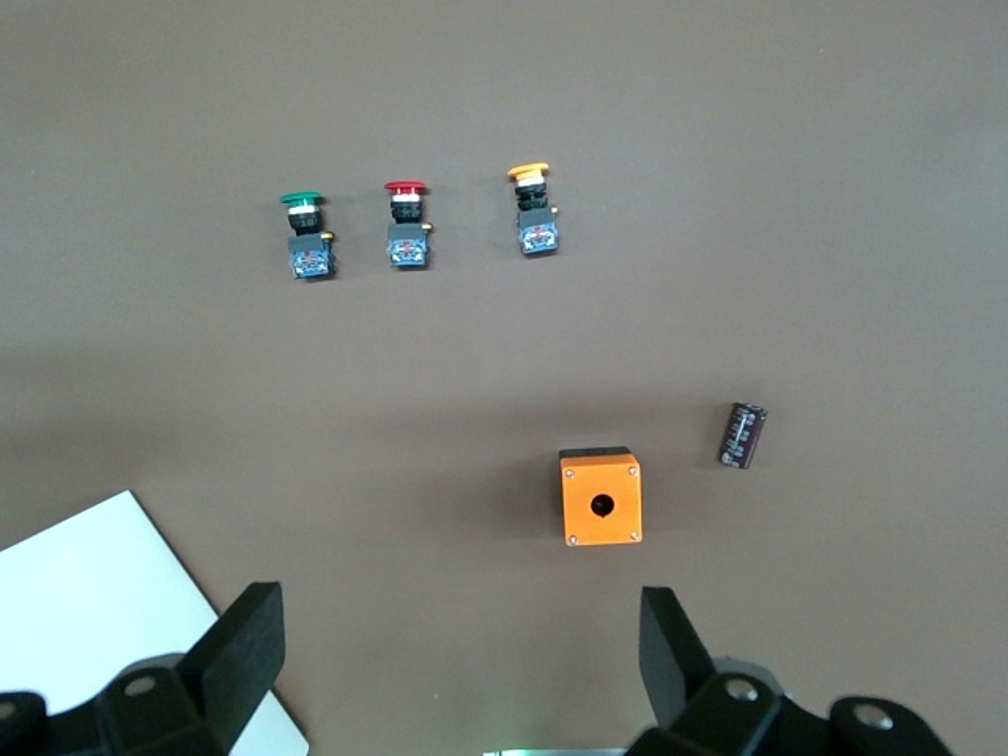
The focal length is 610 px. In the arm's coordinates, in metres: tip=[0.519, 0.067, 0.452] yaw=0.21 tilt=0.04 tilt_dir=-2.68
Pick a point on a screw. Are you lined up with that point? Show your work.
Screw: at (870, 715)
Where the gripper would land: (510, 382)
Offset right in the image: about 0.070 m
Offset up in the image: about 0.014 m (measured parallel to the ground, though from here the point appears below the landing spot)
Image right, in the arm's axes = (cos(yaw), sin(yaw)) = (cos(0.21), sin(0.21)) = (0.978, 0.208)
Image up, in the arm's axes = (-sin(yaw), cos(yaw)) = (-0.208, 0.978)
Move = offset right * image right + offset up * image up = 0.070 * (0.978, 0.208) + 0.014 * (-0.208, 0.978) = (0.066, 0.028) m
Target = tip + move = (0.519, 0.067) + (0.066, 0.028) = (0.585, 0.095) m
Length of the move = sqrt(0.066^2 + 0.028^2) = 0.072 m
Lined up (within 0.02 m)? 0.072 >= 0.02, so no
